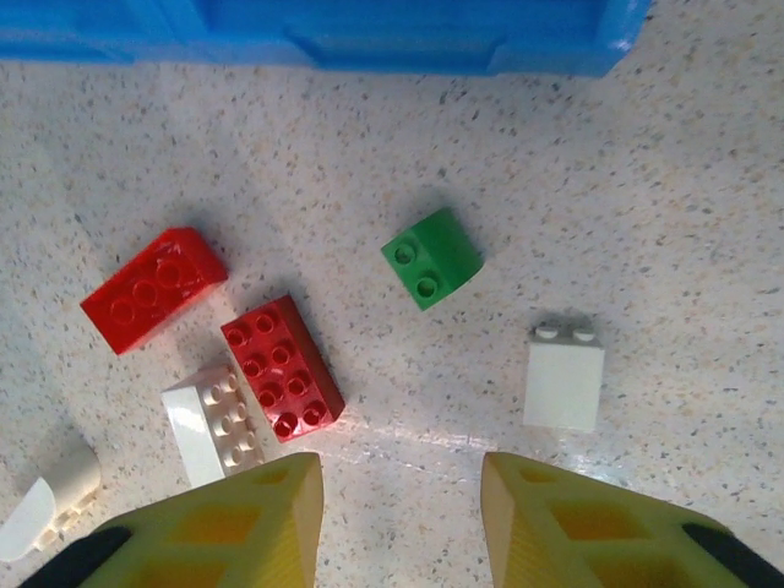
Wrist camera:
Prompt: Robot self-check: advance 0.06m in gripper direction; still short of the blue tray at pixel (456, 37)? (yes/no)
Response: yes

Prompt: Tell me how to nudge the arm so it's aiming right at the blue tray. Use a full sentence.
Response: To line the gripper up with the blue tray, it should move 0.019m to the right and 0.080m up.

Prompt: Quick sanity check: is the red plastic brick at pixel (175, 272) closer than 0.12m to the end effector tips? (yes/no)
Response: no

Prompt: Measured only along the gripper's pointing direction, how far away from the fingertips is the small green brick at pixel (434, 257)? Use a full sentence.
Response: Moving straight along its axis, the tool tip reaches the level of the small green brick at pixel (434, 257) after 0.113m.

Prompt: If I want the fingers aimed exactly at the small green brick at pixel (434, 257), how do I shift them without going forward? Use a full sentence.
Response: In the wrist camera view, aligning the jaws with the small green brick at pixel (434, 257) takes a move of 0.014m to the right and 0.001m up.

